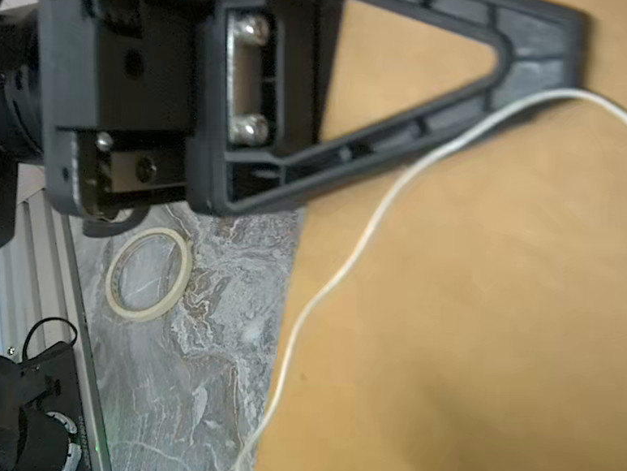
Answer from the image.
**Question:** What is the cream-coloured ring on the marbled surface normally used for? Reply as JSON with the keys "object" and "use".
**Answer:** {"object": "roll of tape", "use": "sticking or holding things together"}

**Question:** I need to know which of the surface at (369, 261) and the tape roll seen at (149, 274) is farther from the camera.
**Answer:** My answer is the tape roll seen at (149, 274).

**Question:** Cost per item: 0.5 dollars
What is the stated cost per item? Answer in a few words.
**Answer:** 0.5 dollars

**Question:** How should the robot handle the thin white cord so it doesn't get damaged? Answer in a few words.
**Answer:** Gently, without snagging or pulling it

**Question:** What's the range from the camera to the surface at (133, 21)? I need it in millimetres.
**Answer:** The camera is 107 mm from the surface at (133, 21).

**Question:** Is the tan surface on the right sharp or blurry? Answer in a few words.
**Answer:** Rather blurry

